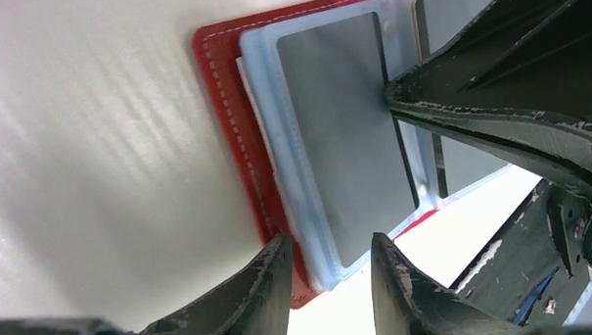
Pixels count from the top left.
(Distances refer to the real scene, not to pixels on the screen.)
Q: Report the point-to-point distance between pixel <259, 192> and pixel <451, 194>. Tell me briefly.
A: 0.094 m or so.
Q: In this picture, how far from the camera is pixel <23, 75>? Tell me briefly.
A: Estimated at 0.112 m.
Q: Is pixel <451, 194> set back farther from the camera than pixel <85, 146>? (yes/no)
A: Yes.
Q: So how far away from us is pixel <73, 129> in this picture? Tell me briefly.
A: 0.118 m or so.
Q: Roughly how far is pixel <85, 146> from pixel <23, 75> in the actual scene? Tell me briefly.
A: Around 0.021 m, point to point.
Q: For this image, determine the depth of pixel <259, 192>. Answer in a sentence.
A: The camera is 0.146 m from pixel <259, 192>.
Q: Length of the straight line joining pixel <197, 45> and pixel <73, 129>? Tell me briefly.
A: Roughly 0.042 m.
Q: How far into the scene is pixel <299, 59>, counting from the camera? Tell me briefly.
A: 0.142 m or so.
